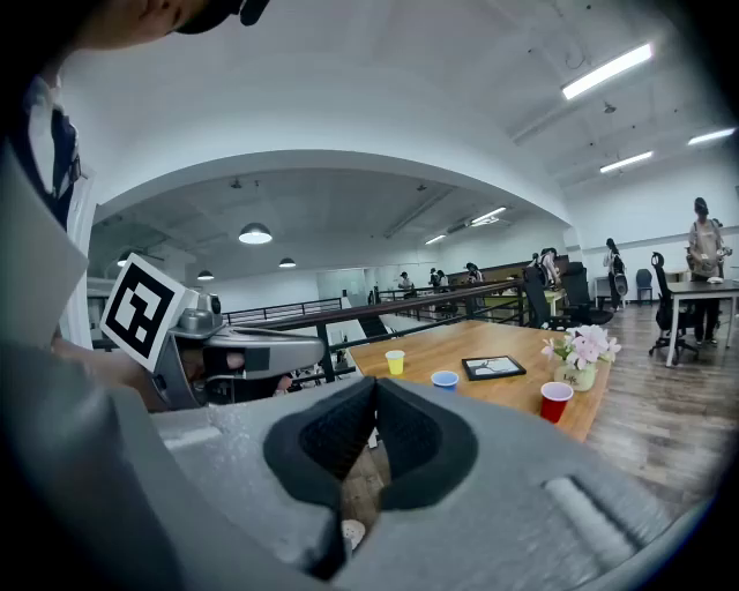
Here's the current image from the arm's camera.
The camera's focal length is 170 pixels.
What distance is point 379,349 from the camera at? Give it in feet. Roughly 3.2 feet.
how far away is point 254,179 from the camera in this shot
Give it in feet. Roughly 7.9 feet.
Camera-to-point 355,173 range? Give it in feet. Roughly 9.6 feet.
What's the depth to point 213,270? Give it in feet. Roughly 14.4 feet.
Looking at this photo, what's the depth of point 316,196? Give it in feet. Roughly 11.4 feet.
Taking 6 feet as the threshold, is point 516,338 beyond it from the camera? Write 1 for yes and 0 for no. 0
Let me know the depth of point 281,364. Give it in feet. Roughly 0.4 feet.
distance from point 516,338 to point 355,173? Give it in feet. Roughly 11.4 feet.
